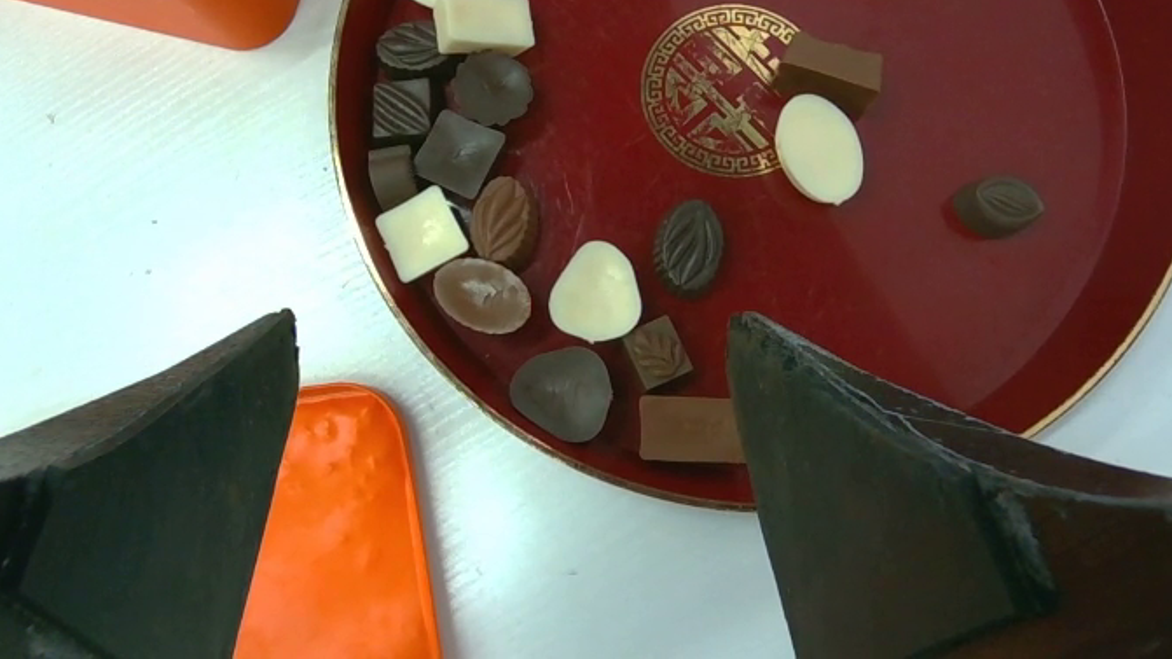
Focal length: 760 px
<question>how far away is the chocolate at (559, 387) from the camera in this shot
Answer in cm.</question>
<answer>Roughly 26 cm.</answer>
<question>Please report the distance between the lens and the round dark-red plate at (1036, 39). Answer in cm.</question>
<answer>I'd estimate 28 cm.</answer>
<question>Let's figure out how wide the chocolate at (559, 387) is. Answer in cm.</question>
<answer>3 cm wide.</answer>
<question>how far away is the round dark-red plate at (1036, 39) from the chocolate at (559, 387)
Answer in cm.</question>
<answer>It's about 22 cm.</answer>
